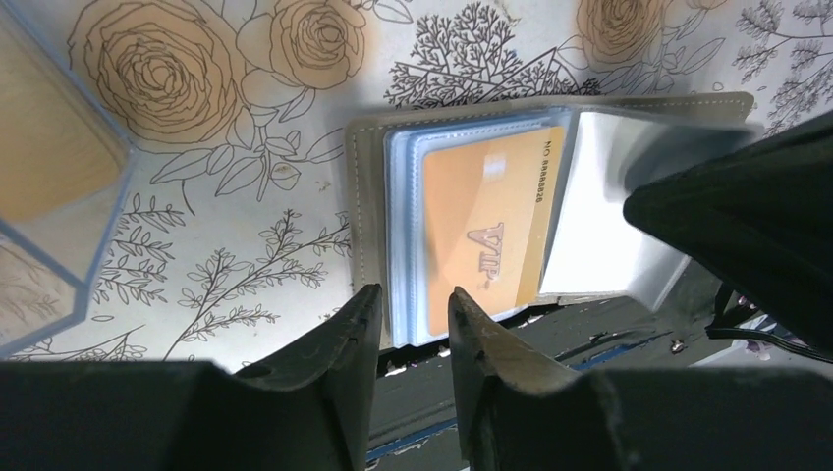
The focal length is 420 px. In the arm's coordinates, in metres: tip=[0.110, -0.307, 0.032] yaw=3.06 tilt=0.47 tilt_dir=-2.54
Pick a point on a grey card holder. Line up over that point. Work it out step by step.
Grey card holder: pixel (715, 107)
Going straight down, the gripper lands at: (400, 273)
Offset right in the image ≈ 0.138 m
Offset up in the image ≈ 0.048 m
Image right, in the arm's axes = (cos(yaw), sin(yaw)) = (cos(3.06), sin(3.06)) = (-0.997, 0.082)
Image up, in the arm's axes = (-sin(yaw), cos(yaw)) = (-0.082, -0.997)
Move = offset right × image right + offset up × image up = 0.138 × (-0.997, 0.082) + 0.048 × (-0.082, -0.997) = (-0.142, -0.037) m
New position = tip + move = (0.110, -0.307) + (-0.142, -0.037) = (-0.032, -0.344) m
Length of the move = √((-0.142)² + (-0.037)²) = 0.147 m
Lined up before moving (within 0.02 m)? 0.147 ≥ 0.02, so no
